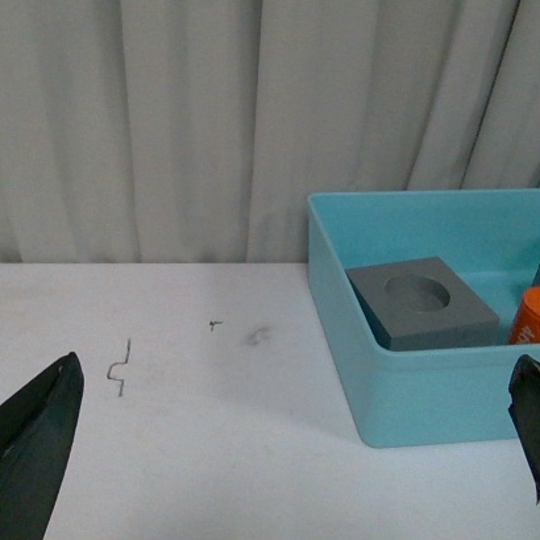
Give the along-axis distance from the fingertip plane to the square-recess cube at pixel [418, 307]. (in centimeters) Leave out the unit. 26.2
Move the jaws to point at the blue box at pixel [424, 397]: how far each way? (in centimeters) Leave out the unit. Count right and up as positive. (11.8, -19.5)
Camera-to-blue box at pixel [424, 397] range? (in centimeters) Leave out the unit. 35.6
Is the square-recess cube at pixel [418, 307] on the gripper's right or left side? right
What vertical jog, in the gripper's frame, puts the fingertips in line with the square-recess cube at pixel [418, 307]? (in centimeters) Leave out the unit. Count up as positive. -17.9
